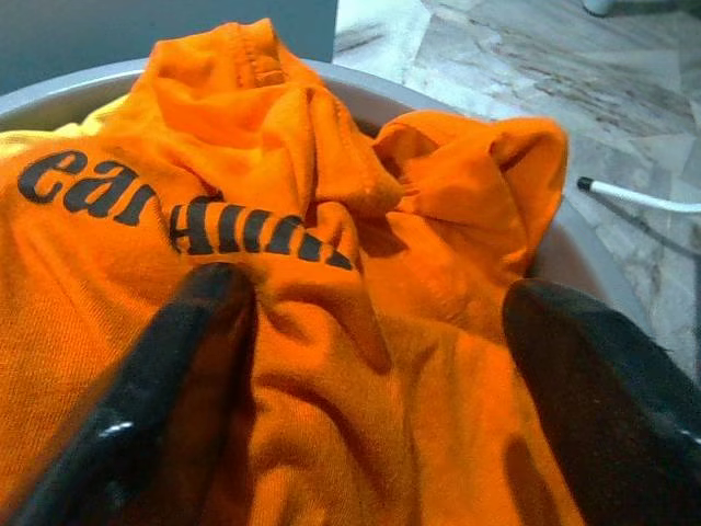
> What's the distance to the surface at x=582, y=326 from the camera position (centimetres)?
7.4 centimetres, roughly.
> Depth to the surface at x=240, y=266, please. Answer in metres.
About 0.101 metres.
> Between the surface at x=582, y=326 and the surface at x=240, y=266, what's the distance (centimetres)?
I'd say 7.0 centimetres.
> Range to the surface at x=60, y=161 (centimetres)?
11.3 centimetres.
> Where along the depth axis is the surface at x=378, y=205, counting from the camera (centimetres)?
14.0 centimetres or so.
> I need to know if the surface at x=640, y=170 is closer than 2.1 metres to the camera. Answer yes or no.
Yes.
